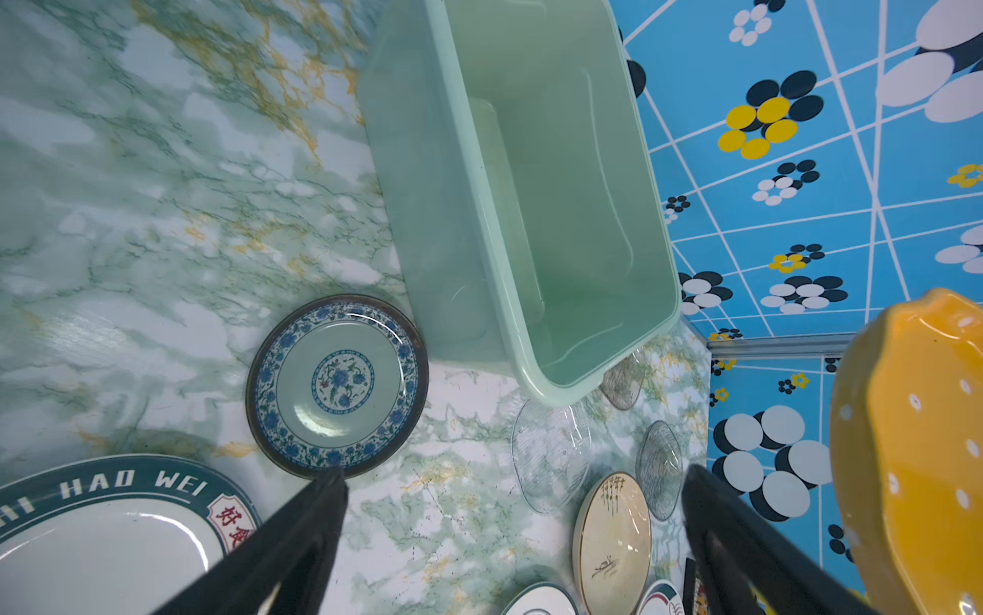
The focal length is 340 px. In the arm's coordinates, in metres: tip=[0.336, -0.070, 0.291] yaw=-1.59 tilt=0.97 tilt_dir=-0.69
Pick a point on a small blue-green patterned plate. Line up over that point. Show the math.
Small blue-green patterned plate: pixel (337, 383)
Where the gripper would land: (290, 412)
Offset right in the image: about 0.036 m
Offset up in the image: about 0.022 m
Image right, in the arm's axes = (cos(yaw), sin(yaw)) = (cos(-1.59), sin(-1.59)) = (-0.019, -1.000)
Image up, in the arm's axes = (-sin(yaw), cos(yaw)) = (1.000, -0.019)
Move = offset right * image right + offset up * image up = 0.036 * (-0.019, -1.000) + 0.022 * (1.000, -0.019) = (0.021, -0.036) m
New position = tip + move = (0.336, -0.070) + (0.021, -0.036) = (0.357, -0.106) m
Length of the move = sqrt(0.021^2 + (-0.036)^2) = 0.042 m
Already lined up (within 0.02 m)? 0.042 >= 0.02, so no
